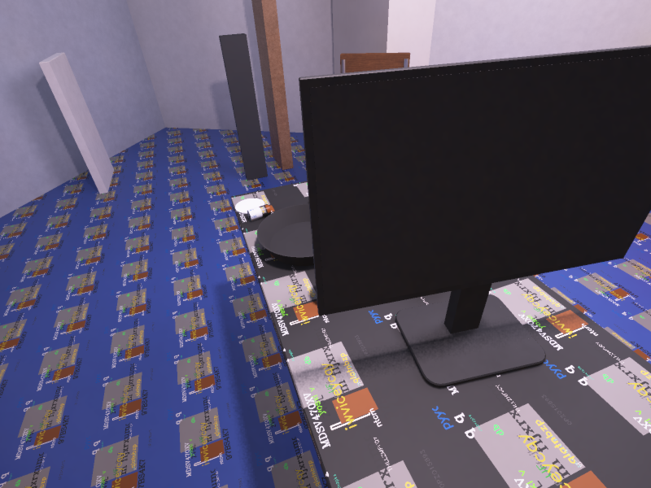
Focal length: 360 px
Operator: Now determine: the monitor at (473, 190) or point (343, 375), which is farther from the camera?
Robot: Point (343, 375).
Operator: Quick one: the battery at (259, 212) nearer the lens than point (287, 280)?
Robot: No.
Operator: Of the two, point (504, 167) and point (284, 261), which is closest to the camera?
Robot: Point (504, 167).
Operator: which one closer to camera, point (460, 281) or point (284, 206)?
Robot: Point (460, 281).
Operator: How far is point (514, 272) from me, looking through this camera?
Robot: 22.4 in.
Operator: What's the as-the-crow-flies distance from the battery at (259, 212) to the monitor at (473, 190)?
Robot: 25.9 in.
Operator: What is the distance between point (514, 272) and point (460, 281), measured point to point?
Robot: 3.7 in.
